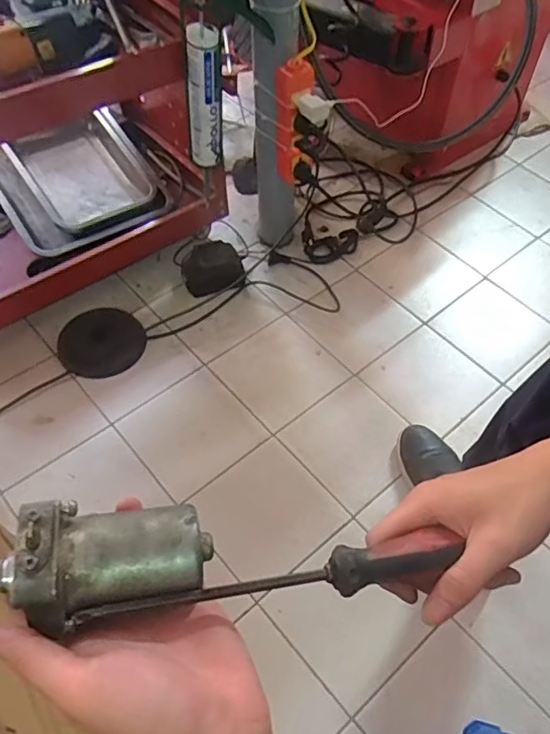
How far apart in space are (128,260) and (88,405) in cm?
34.2

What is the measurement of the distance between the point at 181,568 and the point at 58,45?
87.2 centimetres

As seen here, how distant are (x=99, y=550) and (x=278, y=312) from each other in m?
0.83

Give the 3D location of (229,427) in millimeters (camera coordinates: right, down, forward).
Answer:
(-78, 106, 927)

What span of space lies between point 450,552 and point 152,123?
3.724 ft

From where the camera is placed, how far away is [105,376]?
0.99m

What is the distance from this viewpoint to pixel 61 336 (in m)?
1.00

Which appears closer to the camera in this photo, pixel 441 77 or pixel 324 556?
pixel 324 556

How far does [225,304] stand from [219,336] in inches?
3.01

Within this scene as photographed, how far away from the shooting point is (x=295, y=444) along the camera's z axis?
0.91m

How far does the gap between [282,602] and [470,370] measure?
54.3cm

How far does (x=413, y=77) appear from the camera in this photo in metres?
1.08

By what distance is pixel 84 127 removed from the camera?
118.3 cm

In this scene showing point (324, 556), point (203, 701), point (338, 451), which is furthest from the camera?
point (338, 451)

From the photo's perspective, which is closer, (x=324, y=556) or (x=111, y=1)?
(x=324, y=556)

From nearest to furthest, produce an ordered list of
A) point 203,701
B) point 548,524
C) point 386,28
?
point 203,701, point 548,524, point 386,28

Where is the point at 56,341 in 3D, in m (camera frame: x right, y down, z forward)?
(-0.399, -0.043, 1.027)

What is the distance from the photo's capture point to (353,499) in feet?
2.78

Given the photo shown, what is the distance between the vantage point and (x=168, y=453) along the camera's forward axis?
897 millimetres

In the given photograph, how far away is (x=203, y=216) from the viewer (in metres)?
1.14

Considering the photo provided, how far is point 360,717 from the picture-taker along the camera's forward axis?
67.0cm

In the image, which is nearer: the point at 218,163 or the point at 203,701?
the point at 203,701

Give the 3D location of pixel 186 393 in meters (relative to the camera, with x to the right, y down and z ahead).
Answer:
(-0.154, 0.050, 0.960)
